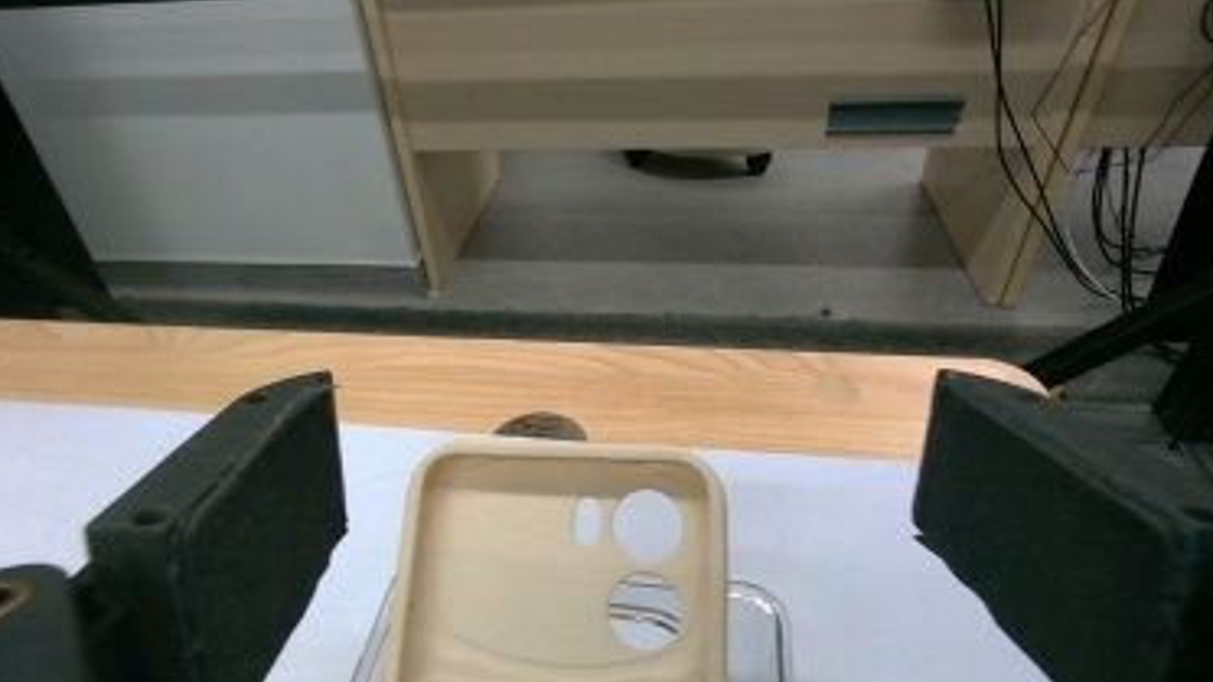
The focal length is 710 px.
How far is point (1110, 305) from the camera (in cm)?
134.8
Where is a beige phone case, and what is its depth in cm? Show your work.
Location: (516, 680)
Edges: (399, 597), (725, 597)
Apparent size = 725 − 399 = 326 px
Physical size ≈ 7.9 cm
Depth = focal length × physical size ÷ apparent size = 710 × 7.9 ÷ 326 = 17.2 cm
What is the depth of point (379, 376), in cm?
40.1
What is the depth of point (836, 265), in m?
1.535
